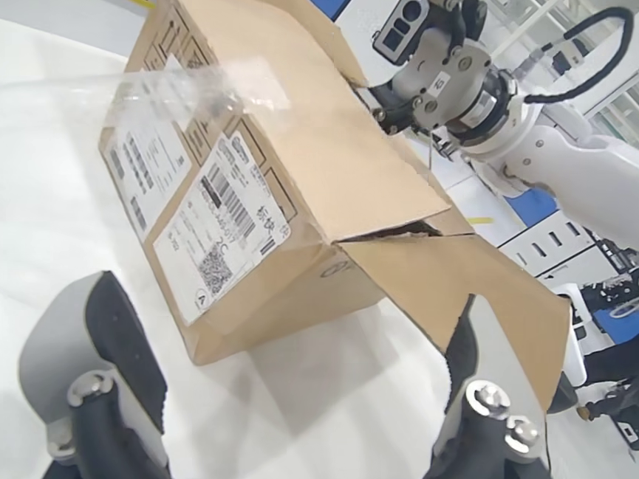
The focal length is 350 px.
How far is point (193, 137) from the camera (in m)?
0.23
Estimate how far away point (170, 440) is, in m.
0.23
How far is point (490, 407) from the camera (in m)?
0.08
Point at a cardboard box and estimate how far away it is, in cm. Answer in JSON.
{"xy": [272, 224], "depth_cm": 20.1}
